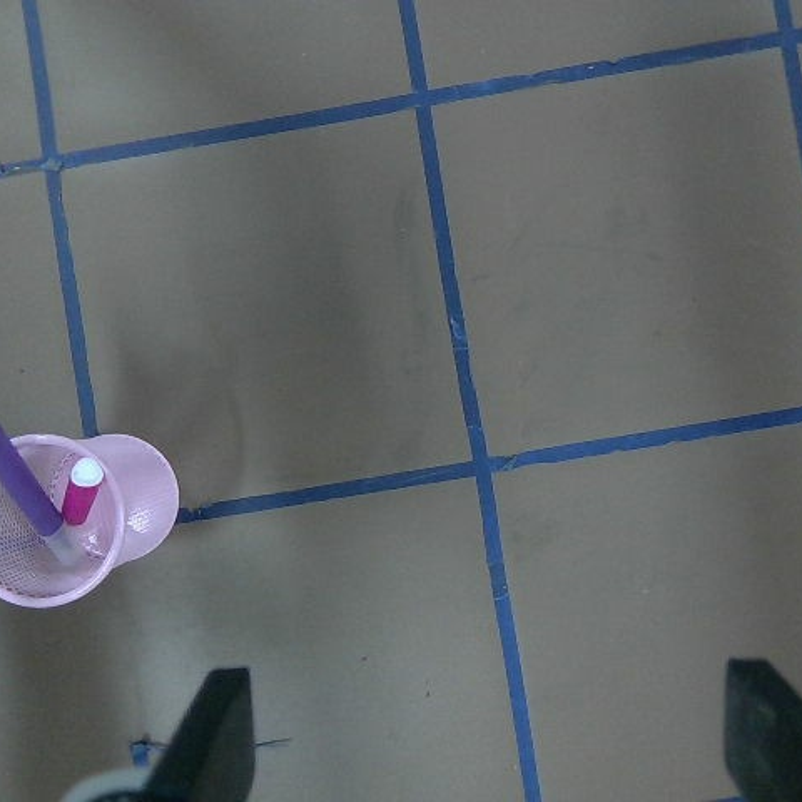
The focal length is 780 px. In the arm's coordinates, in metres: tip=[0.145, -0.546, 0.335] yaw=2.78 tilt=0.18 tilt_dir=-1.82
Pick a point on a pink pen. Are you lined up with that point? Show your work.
Pink pen: pixel (86, 475)
Where the gripper would land: (459, 526)
Gap right in the picture ≈ -0.190 m
Gap up in the picture ≈ 0.041 m
Picture right, in the arm's axes = (cos(yaw), sin(yaw)) = (cos(2.78), sin(2.78)) = (-0.935, 0.354)
Picture up, in the arm's axes = (-sin(yaw), cos(yaw)) = (-0.354, -0.935)
Move = gap right × picture right + gap up × picture up = -0.190 × (-0.935, 0.354) + 0.041 × (-0.354, -0.935) = (0.163, -0.106) m
Goal = tip + move = (0.145, -0.546) + (0.163, -0.106) = (0.308, -0.652) m
Distance to move = √(0.163² + (-0.106)²) = 0.194 m
Lined up (within 0.02 m)? 0.194 ≥ 0.02, so no
